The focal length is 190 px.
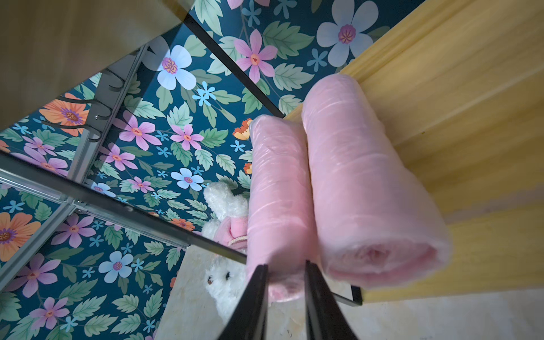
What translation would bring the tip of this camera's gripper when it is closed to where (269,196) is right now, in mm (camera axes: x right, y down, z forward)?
(-12, -32, 29)

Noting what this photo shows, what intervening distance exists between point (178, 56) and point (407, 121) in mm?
354

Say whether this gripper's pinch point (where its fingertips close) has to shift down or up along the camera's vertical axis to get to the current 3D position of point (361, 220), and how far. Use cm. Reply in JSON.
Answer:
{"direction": "up", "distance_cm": 3.2}

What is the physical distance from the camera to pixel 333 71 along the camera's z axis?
0.326 meters

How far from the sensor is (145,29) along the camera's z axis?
0.485ft

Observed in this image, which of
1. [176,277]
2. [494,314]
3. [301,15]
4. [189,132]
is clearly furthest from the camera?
[176,277]

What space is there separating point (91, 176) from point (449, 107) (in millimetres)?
775

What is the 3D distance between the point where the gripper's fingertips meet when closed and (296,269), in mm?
4

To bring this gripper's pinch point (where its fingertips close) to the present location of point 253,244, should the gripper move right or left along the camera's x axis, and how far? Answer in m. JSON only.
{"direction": "left", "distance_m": 0.021}

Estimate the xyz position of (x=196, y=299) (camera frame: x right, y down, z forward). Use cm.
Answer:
(-23.0, 34.1, 51.6)

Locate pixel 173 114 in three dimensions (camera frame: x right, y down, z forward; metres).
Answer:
(-0.225, -0.101, 0.399)

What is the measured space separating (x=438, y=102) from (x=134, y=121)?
515 millimetres

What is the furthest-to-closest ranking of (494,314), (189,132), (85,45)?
(189,132), (494,314), (85,45)

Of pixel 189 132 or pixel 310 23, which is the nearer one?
pixel 310 23

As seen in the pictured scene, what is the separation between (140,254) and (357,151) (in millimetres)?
865

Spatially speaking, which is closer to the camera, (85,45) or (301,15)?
(85,45)

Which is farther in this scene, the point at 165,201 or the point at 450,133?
the point at 165,201

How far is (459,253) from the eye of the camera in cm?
20.5

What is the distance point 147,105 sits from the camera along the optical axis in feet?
1.270

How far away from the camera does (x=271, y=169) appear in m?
0.139

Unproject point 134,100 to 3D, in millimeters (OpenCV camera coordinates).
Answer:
(-293, -122, 380)

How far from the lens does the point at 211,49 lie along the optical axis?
0.755 ft

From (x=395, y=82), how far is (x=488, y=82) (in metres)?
0.060

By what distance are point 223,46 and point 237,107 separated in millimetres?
102

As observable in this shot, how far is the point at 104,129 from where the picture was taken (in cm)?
37.9

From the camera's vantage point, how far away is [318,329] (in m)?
0.066

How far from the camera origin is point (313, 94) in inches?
5.99
